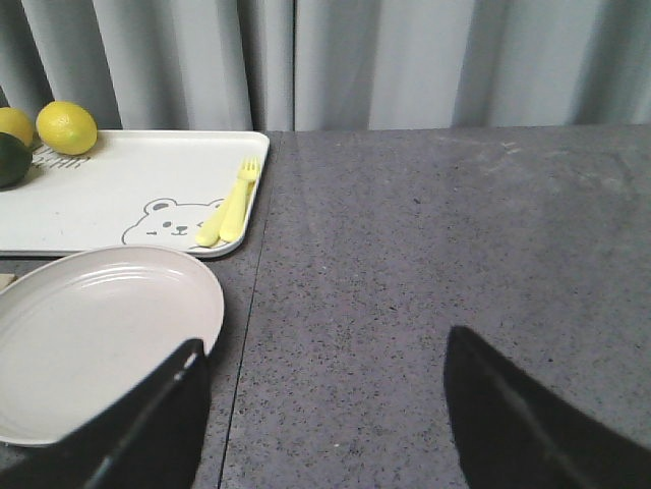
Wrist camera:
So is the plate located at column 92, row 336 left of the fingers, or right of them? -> left
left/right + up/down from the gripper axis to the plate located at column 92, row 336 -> 19.4cm left, 15.4cm down
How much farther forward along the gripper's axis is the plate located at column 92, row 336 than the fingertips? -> 25.8cm
